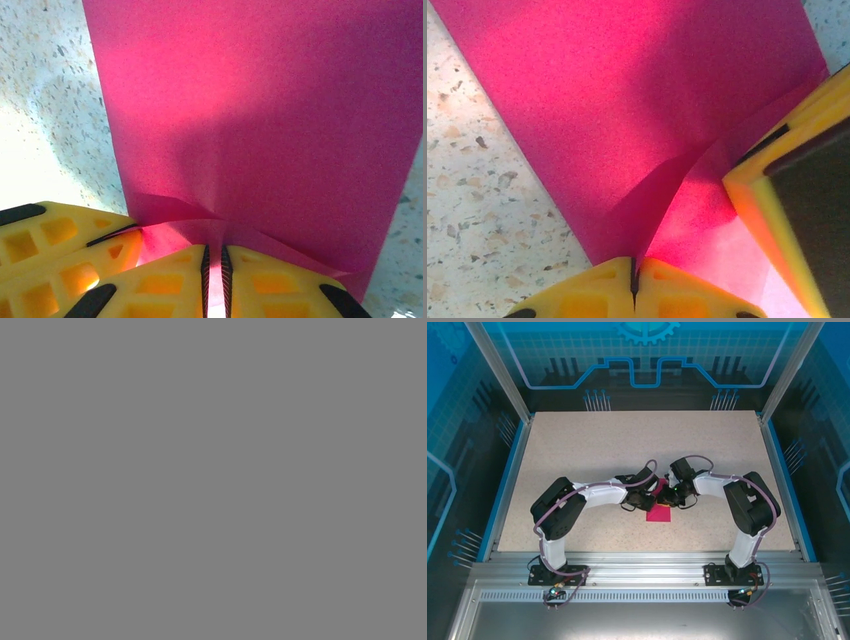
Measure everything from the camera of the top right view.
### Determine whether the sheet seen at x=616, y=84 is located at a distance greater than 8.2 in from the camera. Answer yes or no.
No.

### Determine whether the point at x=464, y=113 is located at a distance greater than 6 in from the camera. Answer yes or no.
No.

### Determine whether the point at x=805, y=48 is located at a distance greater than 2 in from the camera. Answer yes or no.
Yes.

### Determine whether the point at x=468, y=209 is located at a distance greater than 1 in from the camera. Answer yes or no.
Yes.

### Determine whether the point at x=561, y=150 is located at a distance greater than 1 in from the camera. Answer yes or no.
Yes.

